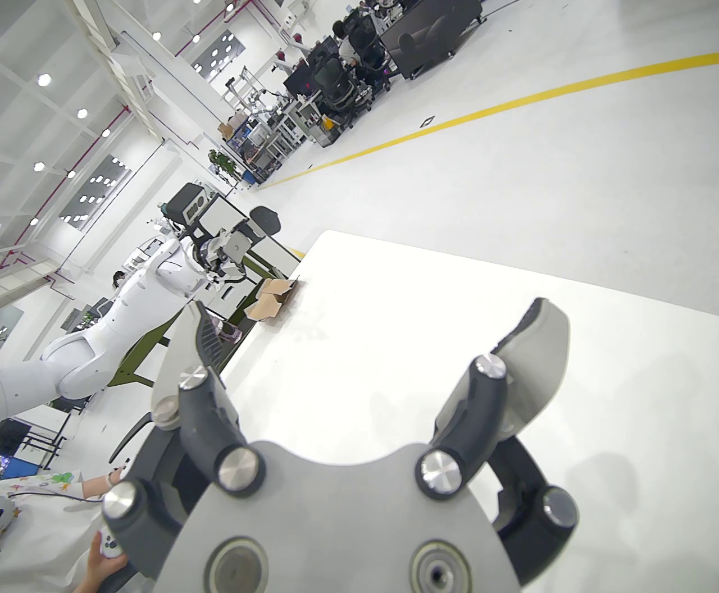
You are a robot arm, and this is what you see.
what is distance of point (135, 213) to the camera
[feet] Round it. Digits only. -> 16
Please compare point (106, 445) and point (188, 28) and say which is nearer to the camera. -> point (106, 445)
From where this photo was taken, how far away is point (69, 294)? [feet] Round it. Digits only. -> 14
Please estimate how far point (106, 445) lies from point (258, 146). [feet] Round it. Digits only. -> 15
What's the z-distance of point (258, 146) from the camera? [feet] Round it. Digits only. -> 15
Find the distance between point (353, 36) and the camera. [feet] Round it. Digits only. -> 9
